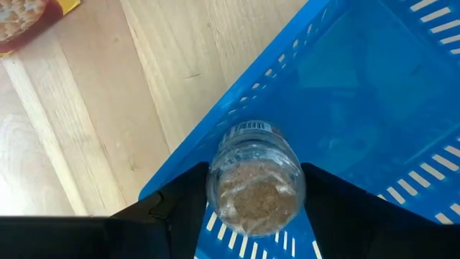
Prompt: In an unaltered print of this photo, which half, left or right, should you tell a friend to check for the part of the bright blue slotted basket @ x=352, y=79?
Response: Right.

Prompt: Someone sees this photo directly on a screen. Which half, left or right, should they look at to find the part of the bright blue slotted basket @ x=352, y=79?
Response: Right.

